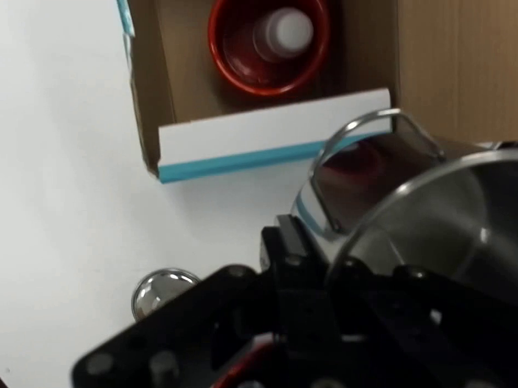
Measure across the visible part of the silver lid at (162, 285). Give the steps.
Actual size ~ 7.5 cm
Opposite edges: (132, 305), (185, 271)
Size in the image = sqrt((185 - 132)**2 + (305 - 271)**2) = 63 px
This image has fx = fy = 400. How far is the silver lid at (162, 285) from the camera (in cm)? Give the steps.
Distance = focal length * actual size / size in the image = 400 * 7.5 / 63 = 47.6 cm
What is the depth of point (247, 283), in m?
0.116
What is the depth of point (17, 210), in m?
0.438
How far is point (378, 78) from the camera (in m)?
0.251
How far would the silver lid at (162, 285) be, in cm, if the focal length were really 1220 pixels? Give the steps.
Distance = focal length * actual size / size in the image = 1220 * 7.5 / 63 = 145.2 cm
